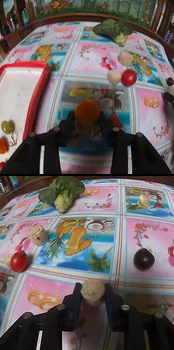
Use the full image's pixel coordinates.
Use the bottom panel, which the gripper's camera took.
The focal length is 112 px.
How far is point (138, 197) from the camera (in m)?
0.25
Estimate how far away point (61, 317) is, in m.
0.07
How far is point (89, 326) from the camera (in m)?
0.10
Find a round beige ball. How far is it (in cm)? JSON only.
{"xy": [93, 293], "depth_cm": 9.7}
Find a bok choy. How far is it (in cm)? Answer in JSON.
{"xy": [61, 192], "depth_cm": 23.4}
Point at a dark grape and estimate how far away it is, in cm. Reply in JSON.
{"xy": [144, 262], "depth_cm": 12.4}
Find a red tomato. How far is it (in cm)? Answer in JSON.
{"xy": [19, 262], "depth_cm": 14.5}
